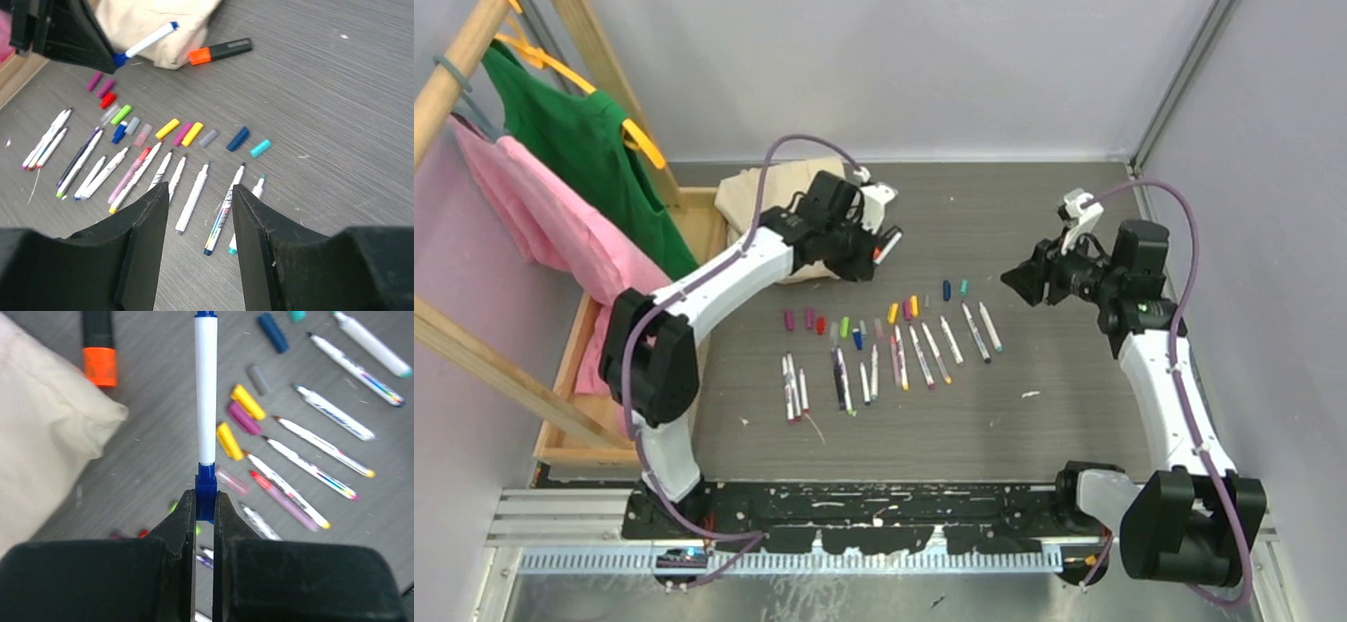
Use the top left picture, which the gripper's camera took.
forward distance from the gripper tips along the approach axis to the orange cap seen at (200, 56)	0.325 meters
